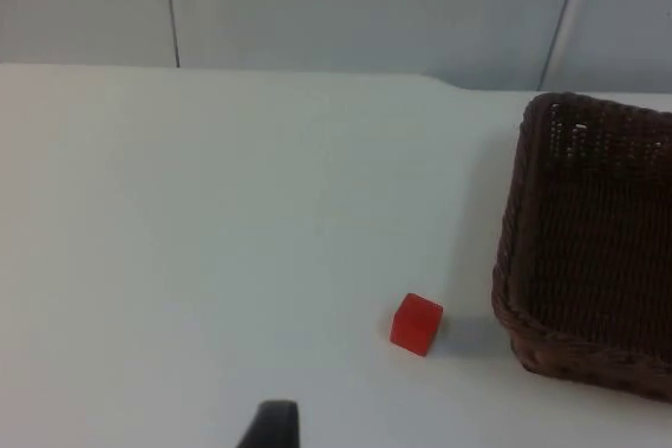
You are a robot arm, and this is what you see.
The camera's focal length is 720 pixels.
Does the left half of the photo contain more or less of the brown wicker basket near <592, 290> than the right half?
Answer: Less
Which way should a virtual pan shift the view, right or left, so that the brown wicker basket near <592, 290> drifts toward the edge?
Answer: Left
